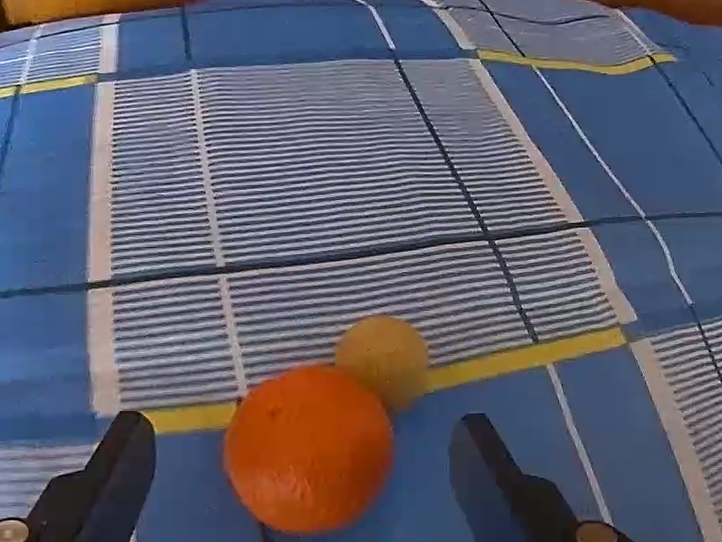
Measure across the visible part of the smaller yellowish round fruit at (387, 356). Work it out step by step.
Real size: about 2.6 cm
Opposite edges: (350, 325), (425, 389)
Apparent size = sqrt((425 - 350)^2 + (389 - 325)^2) = 99 px
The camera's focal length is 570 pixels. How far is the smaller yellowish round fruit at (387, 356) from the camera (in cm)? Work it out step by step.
Distance from the camera = focal length * real size / apparent size = 570 * 2.6 / 99 = 15.0 cm
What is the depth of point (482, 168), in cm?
21.4
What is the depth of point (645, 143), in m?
0.239
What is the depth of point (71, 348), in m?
0.154
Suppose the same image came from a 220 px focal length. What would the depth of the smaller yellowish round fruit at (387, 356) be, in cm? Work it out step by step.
Distance from the camera = focal length * real size / apparent size = 220 * 2.6 / 99 = 5.8 cm
